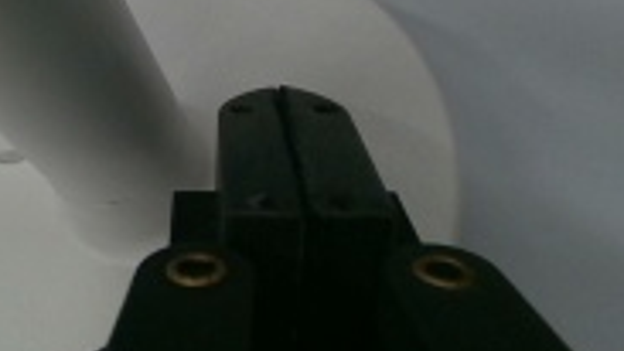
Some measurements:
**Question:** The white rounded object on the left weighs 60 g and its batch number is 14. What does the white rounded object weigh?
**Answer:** 60 g

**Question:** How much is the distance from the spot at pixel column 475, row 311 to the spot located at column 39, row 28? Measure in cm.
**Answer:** Roughly 4.7 centimetres.

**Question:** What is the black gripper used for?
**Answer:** It is used for grasping and holding objects.

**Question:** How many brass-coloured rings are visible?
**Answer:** There are two brass-coloured rings.

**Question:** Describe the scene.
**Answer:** A dark gripper with its jaws closed points into the scene from the bottom edge. Behind it is a pale surface with a curved edge, with a smooth white rounded object at the left. The area on the right is plain bluish grey, and the picture is dim and blurry.

